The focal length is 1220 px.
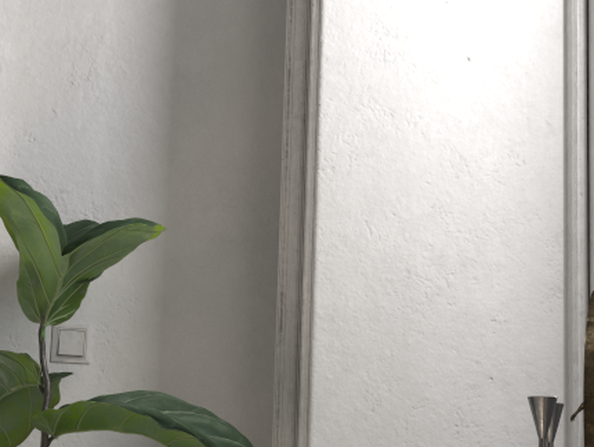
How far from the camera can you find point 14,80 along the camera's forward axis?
8.35 ft

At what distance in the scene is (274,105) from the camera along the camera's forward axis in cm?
263

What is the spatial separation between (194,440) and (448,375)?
1.61ft

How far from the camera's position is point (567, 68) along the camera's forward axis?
235cm

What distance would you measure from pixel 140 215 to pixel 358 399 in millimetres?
656

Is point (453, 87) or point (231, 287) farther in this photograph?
point (231, 287)

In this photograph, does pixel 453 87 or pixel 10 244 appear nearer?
pixel 453 87

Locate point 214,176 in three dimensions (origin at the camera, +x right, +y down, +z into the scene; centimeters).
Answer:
(-17, -10, 258)

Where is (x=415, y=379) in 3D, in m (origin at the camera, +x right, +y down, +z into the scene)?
(0.21, 0.28, 2.19)

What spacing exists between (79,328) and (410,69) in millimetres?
828

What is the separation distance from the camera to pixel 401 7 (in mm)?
2326

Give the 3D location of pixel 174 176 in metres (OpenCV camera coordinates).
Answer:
(-0.26, -0.10, 2.56)

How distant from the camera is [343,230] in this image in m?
2.22

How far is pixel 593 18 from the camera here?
2.32 metres

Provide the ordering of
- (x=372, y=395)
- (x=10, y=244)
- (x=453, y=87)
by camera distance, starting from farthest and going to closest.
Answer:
1. (x=10, y=244)
2. (x=453, y=87)
3. (x=372, y=395)

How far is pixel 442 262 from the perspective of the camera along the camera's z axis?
2.24 m

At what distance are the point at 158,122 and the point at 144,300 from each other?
381 mm

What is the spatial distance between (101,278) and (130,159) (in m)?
0.26

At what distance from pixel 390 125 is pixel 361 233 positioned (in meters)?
0.21

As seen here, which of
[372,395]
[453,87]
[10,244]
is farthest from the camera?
[10,244]

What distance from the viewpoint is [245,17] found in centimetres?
266

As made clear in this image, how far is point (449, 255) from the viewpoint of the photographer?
7.36 ft
